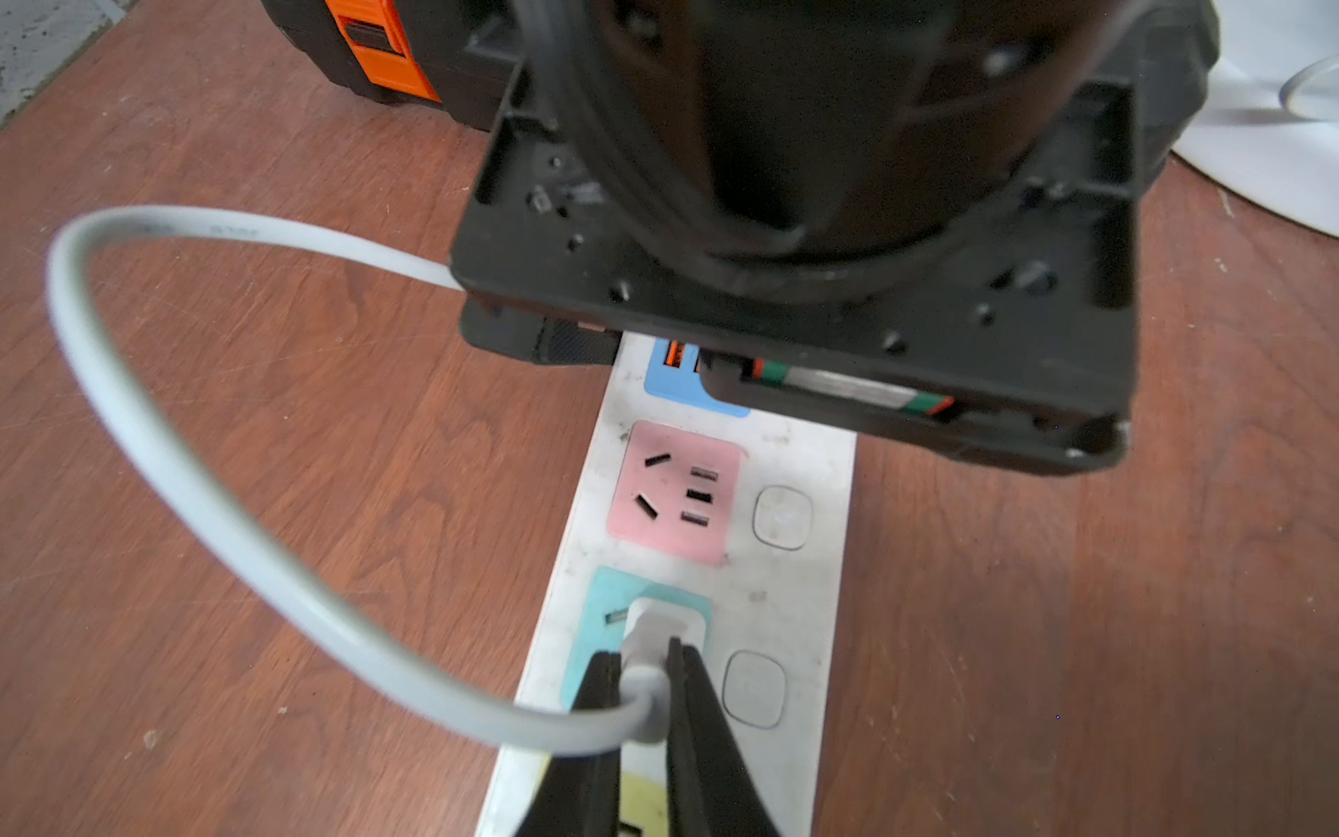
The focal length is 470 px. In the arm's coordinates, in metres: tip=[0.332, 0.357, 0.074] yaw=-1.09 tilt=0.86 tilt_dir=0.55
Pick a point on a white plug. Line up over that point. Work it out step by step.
White plug: at (648, 620)
Spot straight below the gripper: (655, 681)
Gap right in the image ≈ -0.002 m
Gap up in the image ≈ 0.011 m
Image right, in the arm's axes = (cos(yaw), sin(yaw)) = (cos(-1.09), sin(-1.09)) = (0.462, -0.887)
Image up, in the arm's axes = (-sin(yaw), cos(yaw)) = (0.887, 0.462)
Move = gap right × image right + gap up × image up = -0.002 × (0.462, -0.887) + 0.011 × (0.887, 0.462) = (0.009, 0.007) m
Target = tip + move = (0.332, 0.357) + (0.009, 0.007) = (0.341, 0.364) m
Length of the move = √(0.009² + 0.007²) = 0.011 m
Lined up to begin with (within 0.02 m)? 0.011 < 0.02, so yes
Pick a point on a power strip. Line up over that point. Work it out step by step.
Power strip: at (764, 597)
Spot straight below the gripper: (655, 681)
Gap right in the image ≈ 0.027 m
Gap up in the image ≈ 0.017 m
Image right, in the arm's axes = (cos(yaw), sin(yaw)) = (cos(-1.09), sin(-1.09)) = (0.462, -0.887)
Image up, in the arm's axes = (-sin(yaw), cos(yaw)) = (0.887, 0.462)
Move = gap right × image right + gap up × image up = 0.027 × (0.462, -0.887) + 0.017 × (0.887, 0.462) = (0.028, -0.016) m
Target = tip + move = (0.332, 0.357) + (0.028, -0.016) = (0.360, 0.341) m
Length of the move = √(0.028² + (-0.016)²) = 0.032 m
Lined up to begin with (within 0.02 m)? 0.032 ≥ 0.02, so no
